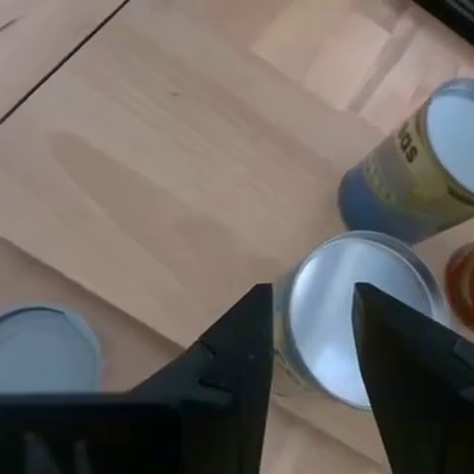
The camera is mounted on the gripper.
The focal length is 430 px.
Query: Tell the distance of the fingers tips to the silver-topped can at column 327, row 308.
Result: about 2.0 in
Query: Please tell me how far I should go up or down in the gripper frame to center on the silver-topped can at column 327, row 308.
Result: 1.0 in down
